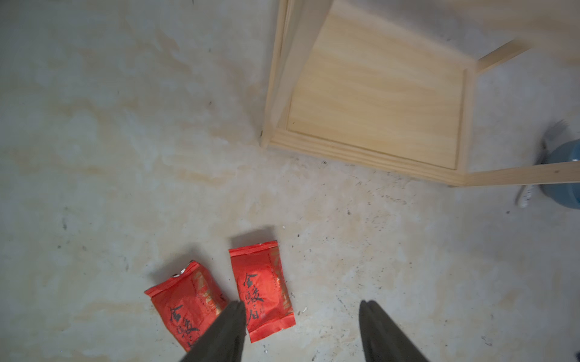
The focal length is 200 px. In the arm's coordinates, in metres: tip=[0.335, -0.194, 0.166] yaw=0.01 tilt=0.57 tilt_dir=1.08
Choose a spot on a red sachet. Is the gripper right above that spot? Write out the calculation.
Red sachet: pixel (256, 264)
Spot straight below the gripper: (260, 242)
Gap right in the image ≈ -0.004 m
Gap up in the image ≈ -0.022 m
Image right, in the arm's axes = (cos(yaw), sin(yaw)) = (cos(0.01), sin(0.01)) = (1.000, 0.010)
Image up, in the arm's axes = (-sin(yaw), cos(yaw)) = (-0.010, 1.000)
Move = gap right × image right + gap up × image up = -0.004 × (1.000, 0.010) + (-0.022) × (-0.010, 1.000) = (-0.004, -0.022) m
New position = tip + move = (0.335, -0.194) + (-0.004, -0.022) = (0.331, -0.216) m
Length of the move = √((-0.004)² + (-0.022)²) = 0.022 m
Lined up (within 0.02 m)? 0.022 ≥ 0.02, so no
